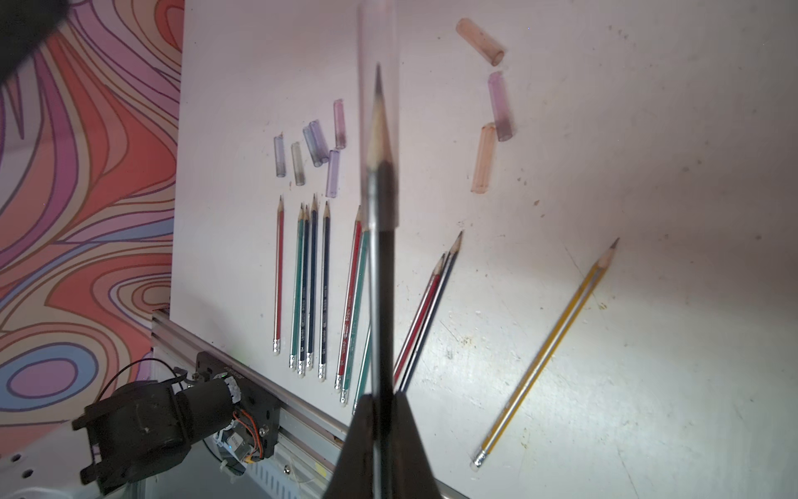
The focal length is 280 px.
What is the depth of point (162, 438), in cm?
30.2
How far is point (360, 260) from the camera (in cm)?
28.6
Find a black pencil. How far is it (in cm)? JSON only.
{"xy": [381, 302], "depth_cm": 9.1}
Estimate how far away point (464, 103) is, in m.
0.24
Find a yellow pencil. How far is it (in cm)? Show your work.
Location: (548, 350)
Edges: (473, 465), (618, 238)
Span in the image = √((618 − 473)² + (465 − 238)²) = 269 px
True span ≈ 18.9 cm
Distance = focal length × true span / span in the image = 280 × 18.9 / 269 = 19.7 cm
